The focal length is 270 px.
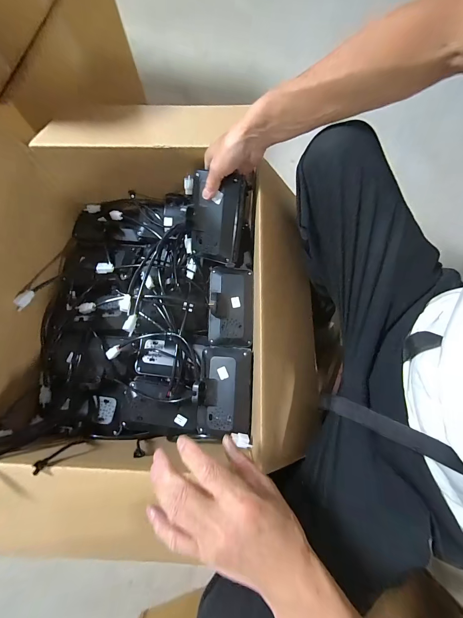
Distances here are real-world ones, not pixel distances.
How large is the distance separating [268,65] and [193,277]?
5.179 feet

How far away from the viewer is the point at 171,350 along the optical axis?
21.60 inches

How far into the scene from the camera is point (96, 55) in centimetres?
71.7

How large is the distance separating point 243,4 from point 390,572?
201.5 centimetres

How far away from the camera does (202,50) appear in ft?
4.46

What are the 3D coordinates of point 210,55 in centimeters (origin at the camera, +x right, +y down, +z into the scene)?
(-10.8, -130.5, 138.2)

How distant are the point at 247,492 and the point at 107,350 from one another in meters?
0.40

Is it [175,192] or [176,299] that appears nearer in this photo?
[176,299]

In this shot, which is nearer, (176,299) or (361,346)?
(361,346)

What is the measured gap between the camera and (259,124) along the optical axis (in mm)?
377

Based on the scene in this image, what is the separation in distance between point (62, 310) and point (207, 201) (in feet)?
1.22

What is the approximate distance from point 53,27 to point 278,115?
0.67 meters

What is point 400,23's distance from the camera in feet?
0.95

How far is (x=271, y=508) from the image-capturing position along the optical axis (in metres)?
0.24

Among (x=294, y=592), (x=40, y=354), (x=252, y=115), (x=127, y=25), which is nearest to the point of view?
(x=294, y=592)

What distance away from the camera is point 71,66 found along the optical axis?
2.301 ft

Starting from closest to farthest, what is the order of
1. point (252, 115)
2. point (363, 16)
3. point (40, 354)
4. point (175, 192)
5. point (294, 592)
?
point (294, 592), point (252, 115), point (40, 354), point (175, 192), point (363, 16)

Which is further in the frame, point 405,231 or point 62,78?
point 62,78

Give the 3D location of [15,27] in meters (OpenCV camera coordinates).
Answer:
(-0.542, -0.708, 0.676)

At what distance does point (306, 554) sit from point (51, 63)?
3.512 ft

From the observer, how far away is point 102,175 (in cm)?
55.5

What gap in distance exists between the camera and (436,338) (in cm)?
35.5

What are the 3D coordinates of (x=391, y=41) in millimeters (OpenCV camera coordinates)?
(178, -297, 299)
